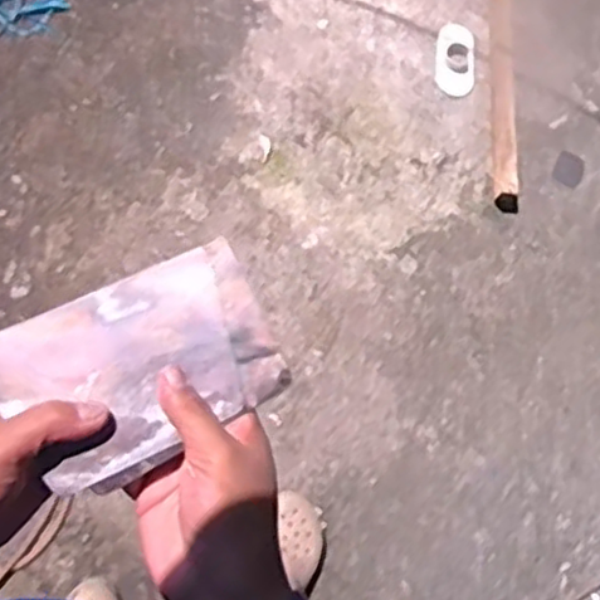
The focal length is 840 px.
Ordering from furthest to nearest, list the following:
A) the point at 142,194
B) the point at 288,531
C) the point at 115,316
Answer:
1. the point at 142,194
2. the point at 288,531
3. the point at 115,316

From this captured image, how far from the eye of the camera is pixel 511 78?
180.7 centimetres

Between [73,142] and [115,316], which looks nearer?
[115,316]

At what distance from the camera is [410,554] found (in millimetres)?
1572

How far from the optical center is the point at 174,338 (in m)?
0.49

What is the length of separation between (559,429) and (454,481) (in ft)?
0.77

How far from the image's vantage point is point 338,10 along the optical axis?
6.098ft

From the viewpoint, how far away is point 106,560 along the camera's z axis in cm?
150.6

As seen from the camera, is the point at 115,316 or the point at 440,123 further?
the point at 440,123

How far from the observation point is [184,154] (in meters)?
1.75

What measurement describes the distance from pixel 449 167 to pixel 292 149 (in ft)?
1.10

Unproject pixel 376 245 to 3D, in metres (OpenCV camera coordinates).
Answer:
(0.156, -0.110, 1.706)

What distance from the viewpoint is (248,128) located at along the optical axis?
1.76 meters

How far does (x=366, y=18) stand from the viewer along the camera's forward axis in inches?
73.20

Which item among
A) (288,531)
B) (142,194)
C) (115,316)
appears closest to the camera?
(115,316)

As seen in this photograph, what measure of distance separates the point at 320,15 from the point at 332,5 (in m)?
0.04

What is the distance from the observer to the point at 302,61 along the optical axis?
1.82m

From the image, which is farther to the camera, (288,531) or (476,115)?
(476,115)

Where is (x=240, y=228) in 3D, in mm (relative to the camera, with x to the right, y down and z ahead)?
(-119, -145, 1694)

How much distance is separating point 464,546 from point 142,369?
124.0cm

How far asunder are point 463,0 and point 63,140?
0.95 meters

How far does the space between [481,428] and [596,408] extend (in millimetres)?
236

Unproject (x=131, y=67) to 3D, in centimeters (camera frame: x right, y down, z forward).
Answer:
(-36.7, -50.6, 181.1)
